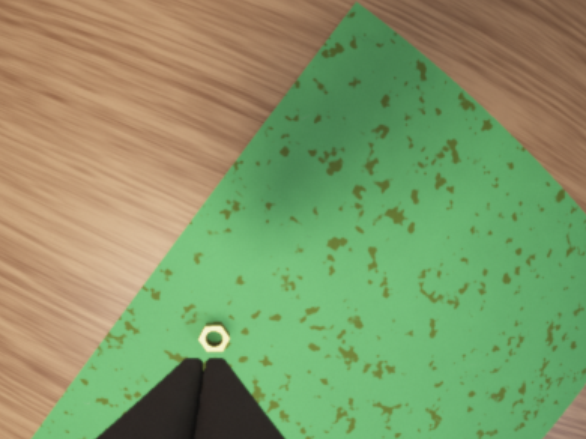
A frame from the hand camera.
Prompt: What is the remaining forward travel for the fingers to reach the nut?
Response: 8.3 centimetres in the pointing direction.

Prompt: Which way must you shift to be aligned with the point at column 343, row 185: left or right?
Response: My answer: right.

Prompt: To aim straight at the point at column 343, row 185, how far up or down in the gripper frame should the gripper travel?
Response: About 5.0 centimetres up.

